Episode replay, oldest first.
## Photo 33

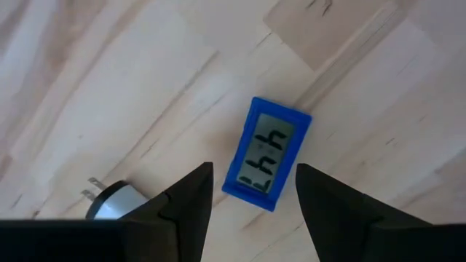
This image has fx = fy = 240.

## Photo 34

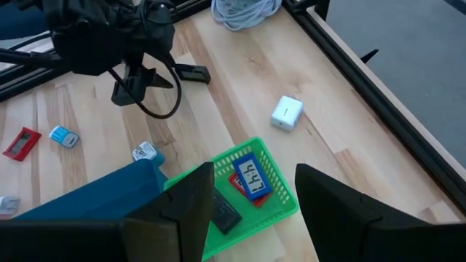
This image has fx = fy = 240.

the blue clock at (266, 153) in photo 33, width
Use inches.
1.3
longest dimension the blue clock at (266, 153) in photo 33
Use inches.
2.4
